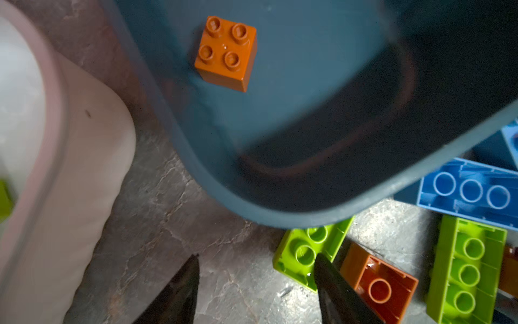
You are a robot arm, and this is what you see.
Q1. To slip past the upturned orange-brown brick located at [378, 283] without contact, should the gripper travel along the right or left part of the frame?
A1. left

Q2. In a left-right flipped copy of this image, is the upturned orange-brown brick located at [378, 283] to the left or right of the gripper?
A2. left

